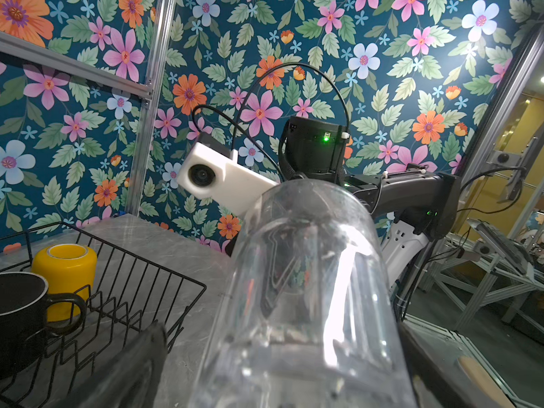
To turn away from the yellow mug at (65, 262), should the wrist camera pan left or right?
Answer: right
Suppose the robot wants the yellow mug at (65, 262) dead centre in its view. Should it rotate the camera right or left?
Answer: left
